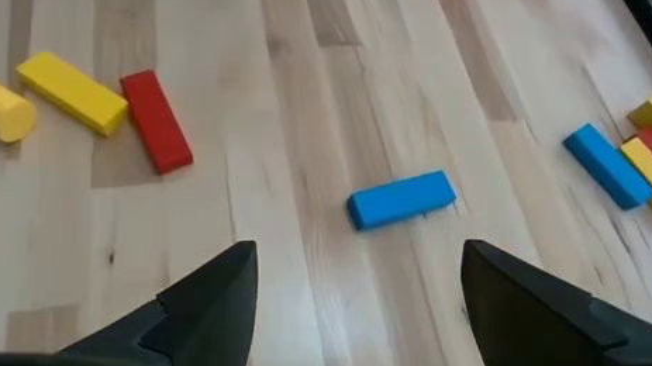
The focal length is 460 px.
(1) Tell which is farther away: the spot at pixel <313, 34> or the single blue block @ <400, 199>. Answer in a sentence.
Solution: Out of the spot at pixel <313, 34> and the single blue block @ <400, 199>, the one further from the camera is the spot at pixel <313, 34>.
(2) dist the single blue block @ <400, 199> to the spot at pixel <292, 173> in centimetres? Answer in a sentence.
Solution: The distance from the single blue block @ <400, 199> to the spot at pixel <292, 173> is 7.9 cm.
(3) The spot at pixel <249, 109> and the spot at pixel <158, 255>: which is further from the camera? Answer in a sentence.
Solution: Ranking the spot at pixel <249, 109> and the spot at pixel <158, 255> by depth, the farther comes out as the spot at pixel <249, 109>.
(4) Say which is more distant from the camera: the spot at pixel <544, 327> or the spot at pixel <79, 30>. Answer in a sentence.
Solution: Between the spot at pixel <544, 327> and the spot at pixel <79, 30>, the object deeper in the scene is the spot at pixel <79, 30>.
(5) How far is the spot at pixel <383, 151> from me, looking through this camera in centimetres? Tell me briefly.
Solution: The depth of the spot at pixel <383, 151> is 35.5 cm.
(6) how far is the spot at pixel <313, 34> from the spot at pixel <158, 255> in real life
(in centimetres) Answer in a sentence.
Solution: Going straight from the spot at pixel <158, 255> to the spot at pixel <313, 34> covers 22.5 cm.
